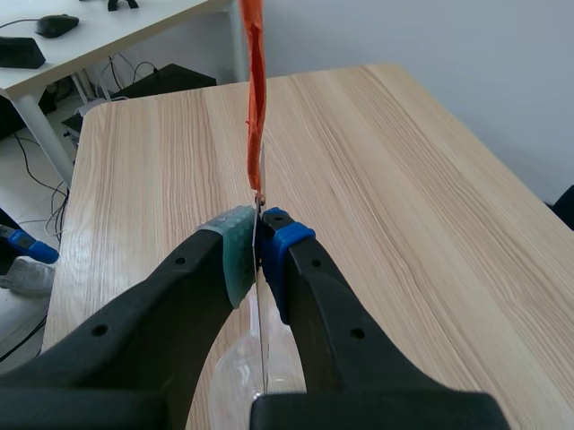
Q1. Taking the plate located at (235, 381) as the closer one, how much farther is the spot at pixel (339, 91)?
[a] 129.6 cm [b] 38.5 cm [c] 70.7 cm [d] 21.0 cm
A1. [b]

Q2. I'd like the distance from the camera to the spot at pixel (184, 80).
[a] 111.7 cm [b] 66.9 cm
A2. [a]

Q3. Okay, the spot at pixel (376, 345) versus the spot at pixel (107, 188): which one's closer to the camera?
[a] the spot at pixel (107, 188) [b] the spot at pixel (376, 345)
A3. [b]

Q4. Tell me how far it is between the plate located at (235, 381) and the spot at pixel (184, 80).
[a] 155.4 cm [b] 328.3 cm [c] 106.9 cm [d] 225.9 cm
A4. [c]

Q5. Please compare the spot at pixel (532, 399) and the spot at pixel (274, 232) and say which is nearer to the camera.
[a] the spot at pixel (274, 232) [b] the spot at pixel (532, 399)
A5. [a]

